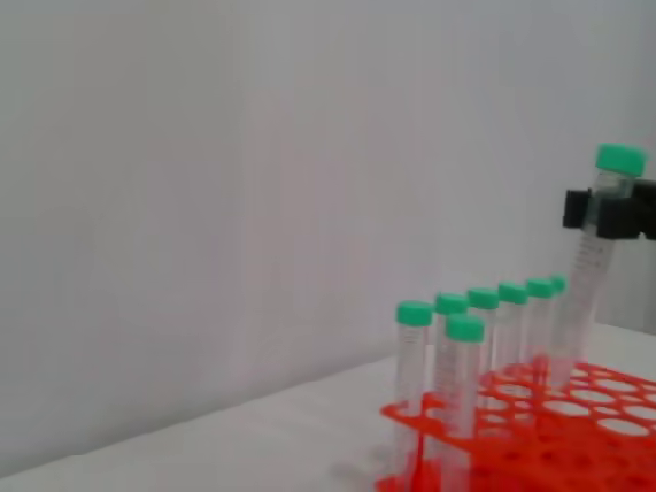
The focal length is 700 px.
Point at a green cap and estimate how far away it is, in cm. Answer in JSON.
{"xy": [465, 328], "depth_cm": 37.4}
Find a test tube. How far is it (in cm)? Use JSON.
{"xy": [415, 314], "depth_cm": 39.8}
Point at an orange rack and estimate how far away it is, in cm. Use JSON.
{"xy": [616, 431], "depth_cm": 43.1}
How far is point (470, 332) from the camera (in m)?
0.374
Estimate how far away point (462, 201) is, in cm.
76.6
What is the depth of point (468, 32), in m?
0.741
